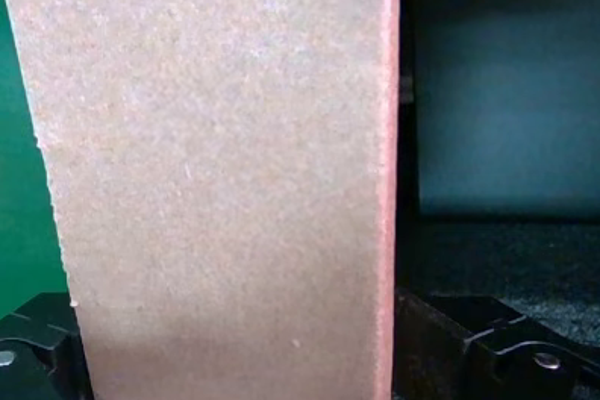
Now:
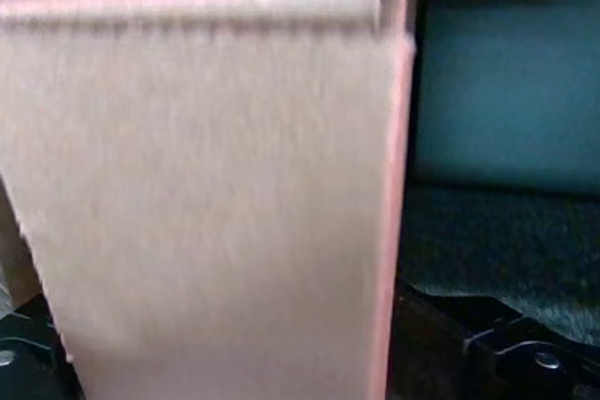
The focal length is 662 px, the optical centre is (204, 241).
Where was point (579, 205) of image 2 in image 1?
[562, 226]
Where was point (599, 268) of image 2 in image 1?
[579, 275]
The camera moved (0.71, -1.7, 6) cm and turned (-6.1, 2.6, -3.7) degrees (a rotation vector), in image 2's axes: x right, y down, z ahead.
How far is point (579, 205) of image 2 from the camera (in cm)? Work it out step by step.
Match in image 1: (562, 226)
Lens distortion: small
Without the rotation = (562, 226) rotated by (6.1, -2.6, 3.7) degrees = (529, 178)
Parallax in x = 529 - 579 = -50 px
Pixels from centre = 529 - 204 = 325 px
Depth = (focal length * move right - pixels from centre * move ahead) / parallax = (662 * 0.71 - 325 * 6) / (-50) = (470.02 - 1950) / (-50) = -1479.98 / (-50) = 29.6 cm
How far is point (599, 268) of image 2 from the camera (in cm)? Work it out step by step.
Match in image 1: (579, 275)
Lens distortion: small
Without the rotation = (579, 275) rotated by (6.1, -2.6, 3.7) degrees = (539, 227)
Parallax in x = 539 - 599 = -60 px
Pixels from centre = 539 - 204 = 335 px
Depth = (focal length * move right - pixels from centre * move ahead) / parallax = (662 * 0.71 - 335 * 6) / (-60) = (470.02 - 2010) / (-60) = -1539.98 / (-60) = 25.7 cm
